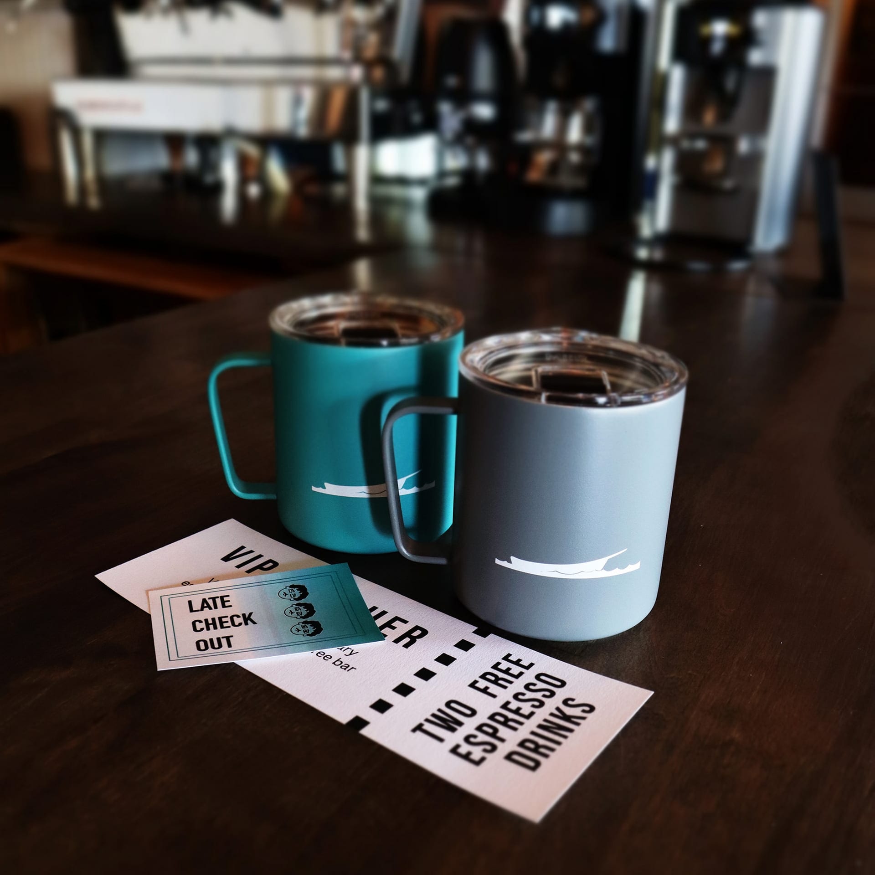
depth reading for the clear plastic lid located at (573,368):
54.8cm
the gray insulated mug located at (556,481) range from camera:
51.2cm
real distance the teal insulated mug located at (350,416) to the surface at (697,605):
16.6cm
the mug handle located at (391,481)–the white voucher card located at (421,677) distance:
8.1cm
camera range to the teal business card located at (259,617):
54.9cm
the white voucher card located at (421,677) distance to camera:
51.8cm
